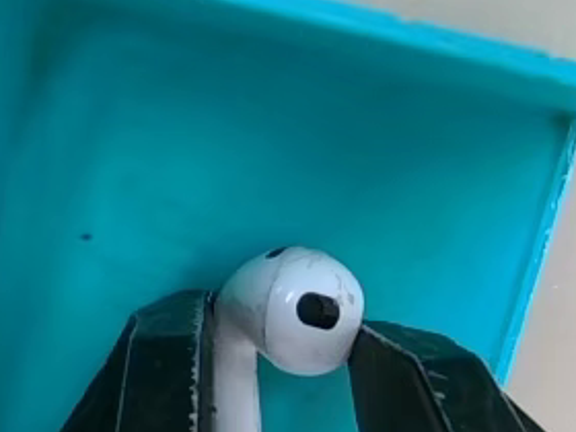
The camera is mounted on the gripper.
Prompt: I need to know if the blue tray located at (93, 167) is closer than 4.9cm to the camera. Return a boolean.
Response: False

Prompt: Where along the depth axis is the earbud located at (278, 336), counting from the camera? No need to be exact.
Response: 9cm.

Prompt: Say the depth of the surface at (365, 17). No need to be exact.
Response: 7cm.

Prompt: Estimate the camera's range to the surface at (348, 15). No need to be exact.
Response: 7cm.

Prompt: Tell me how far into the scene the surface at (502, 428) sits, measured from the camera. No need to be exact.
Response: 7cm.

Prompt: The surface at (180, 307) closer than the surface at (535, 303)? Return a boolean.
Response: True

